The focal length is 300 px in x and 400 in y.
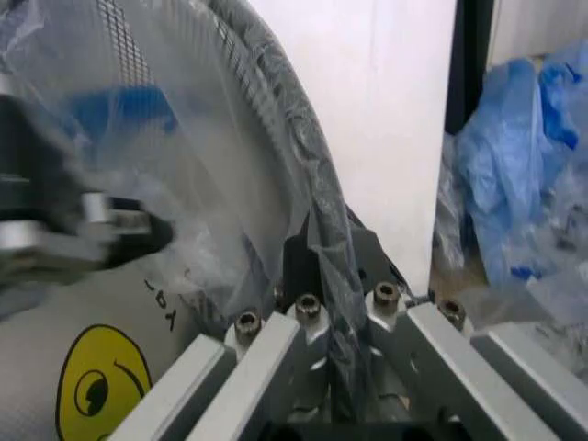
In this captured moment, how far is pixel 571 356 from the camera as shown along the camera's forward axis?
35.2 centimetres

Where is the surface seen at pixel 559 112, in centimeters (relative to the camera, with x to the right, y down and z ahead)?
(53.9, -16.7, 58.0)

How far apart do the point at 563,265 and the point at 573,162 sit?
0.557 ft

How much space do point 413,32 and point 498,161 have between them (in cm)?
34.6

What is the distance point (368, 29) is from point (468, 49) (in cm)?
45.7

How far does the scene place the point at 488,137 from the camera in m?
0.611

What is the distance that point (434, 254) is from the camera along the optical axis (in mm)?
643

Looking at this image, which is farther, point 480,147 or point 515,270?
point 480,147

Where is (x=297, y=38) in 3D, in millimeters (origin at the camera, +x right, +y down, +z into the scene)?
(9, -167, 354)

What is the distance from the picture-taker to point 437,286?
0.588 m

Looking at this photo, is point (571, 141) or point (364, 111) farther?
point (571, 141)

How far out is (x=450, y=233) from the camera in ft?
2.136

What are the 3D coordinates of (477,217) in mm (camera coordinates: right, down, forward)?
(408, -11, 635)

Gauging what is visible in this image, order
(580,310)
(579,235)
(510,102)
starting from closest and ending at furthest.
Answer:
(580,310), (579,235), (510,102)

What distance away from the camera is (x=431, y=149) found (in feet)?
1.457

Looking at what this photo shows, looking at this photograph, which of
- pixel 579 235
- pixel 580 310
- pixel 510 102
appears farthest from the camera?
pixel 510 102

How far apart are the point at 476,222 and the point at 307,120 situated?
671 millimetres

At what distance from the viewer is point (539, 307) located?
39.0 centimetres

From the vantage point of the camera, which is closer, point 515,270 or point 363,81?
point 363,81

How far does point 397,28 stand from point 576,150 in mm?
423

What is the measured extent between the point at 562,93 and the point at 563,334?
43.2 cm

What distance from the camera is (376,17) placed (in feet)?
1.209

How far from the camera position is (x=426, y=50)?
0.397 meters
